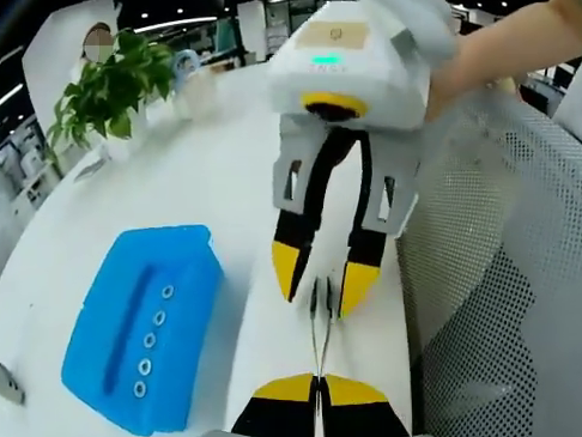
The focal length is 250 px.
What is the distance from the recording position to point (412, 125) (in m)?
0.099

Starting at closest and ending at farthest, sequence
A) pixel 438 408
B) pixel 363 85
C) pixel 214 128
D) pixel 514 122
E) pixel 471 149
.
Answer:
pixel 363 85, pixel 438 408, pixel 514 122, pixel 471 149, pixel 214 128

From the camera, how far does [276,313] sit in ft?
0.633

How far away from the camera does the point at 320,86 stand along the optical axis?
7.9 centimetres

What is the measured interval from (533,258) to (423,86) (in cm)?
13.7

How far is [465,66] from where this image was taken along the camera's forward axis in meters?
0.131

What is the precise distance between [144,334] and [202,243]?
0.110 meters

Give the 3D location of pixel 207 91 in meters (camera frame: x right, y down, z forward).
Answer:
(-0.197, -0.296, 0.512)

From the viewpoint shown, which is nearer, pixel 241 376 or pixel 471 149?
pixel 241 376

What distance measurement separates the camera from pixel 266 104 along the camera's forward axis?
602 mm

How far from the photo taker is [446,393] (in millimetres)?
128

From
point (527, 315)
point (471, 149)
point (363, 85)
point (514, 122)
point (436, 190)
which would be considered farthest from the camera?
point (436, 190)

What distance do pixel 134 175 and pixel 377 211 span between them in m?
0.511

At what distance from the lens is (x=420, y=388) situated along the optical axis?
5.99 inches

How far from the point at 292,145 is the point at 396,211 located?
74 millimetres

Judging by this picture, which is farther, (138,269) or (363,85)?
(138,269)

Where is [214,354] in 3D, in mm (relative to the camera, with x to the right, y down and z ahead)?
(-63, 105, 173)

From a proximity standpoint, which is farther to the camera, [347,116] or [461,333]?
[461,333]

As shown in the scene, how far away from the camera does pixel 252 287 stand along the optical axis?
0.215 m

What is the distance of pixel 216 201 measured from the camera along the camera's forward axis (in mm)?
321

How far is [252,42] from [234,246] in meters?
5.627

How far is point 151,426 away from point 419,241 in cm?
27.5

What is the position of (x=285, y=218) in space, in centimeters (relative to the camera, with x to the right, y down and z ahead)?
(-0.4, 0.0, 16.6)
